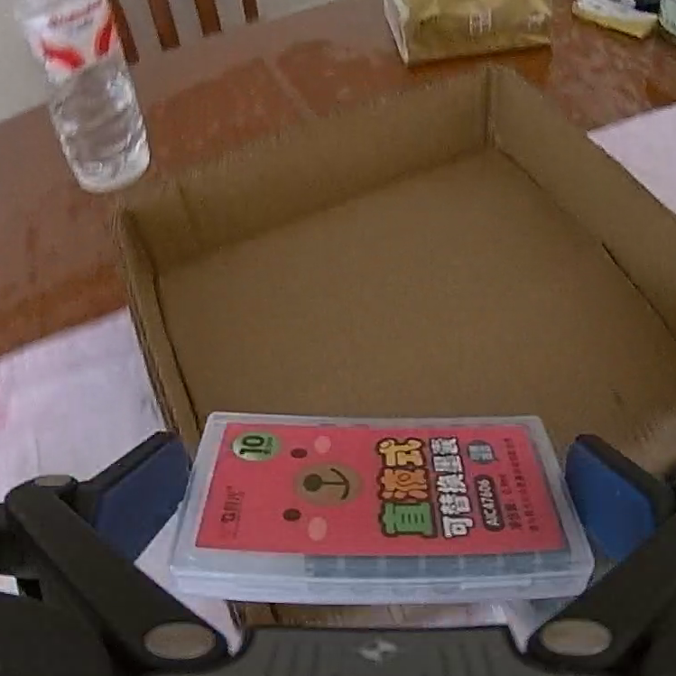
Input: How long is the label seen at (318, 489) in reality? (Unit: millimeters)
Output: Roughly 74 mm
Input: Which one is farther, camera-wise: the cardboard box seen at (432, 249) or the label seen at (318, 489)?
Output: The cardboard box
